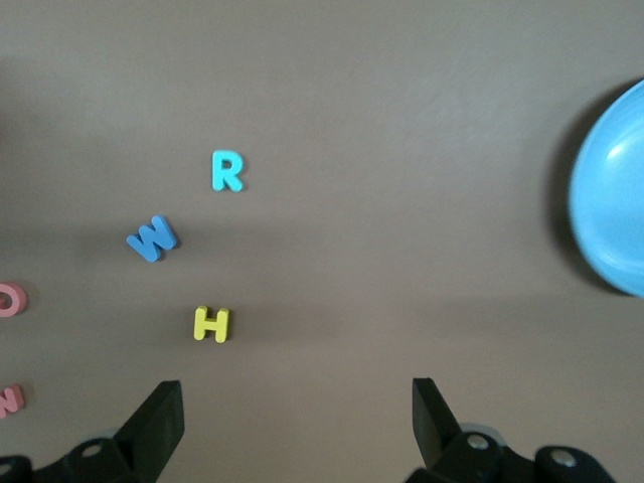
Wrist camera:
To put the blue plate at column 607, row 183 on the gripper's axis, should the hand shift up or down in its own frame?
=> The gripper should go up.
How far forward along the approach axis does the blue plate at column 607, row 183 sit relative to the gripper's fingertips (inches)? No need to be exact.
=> Roughly 7in.
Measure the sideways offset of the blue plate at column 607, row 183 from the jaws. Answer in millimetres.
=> 262mm to the right, more or less.
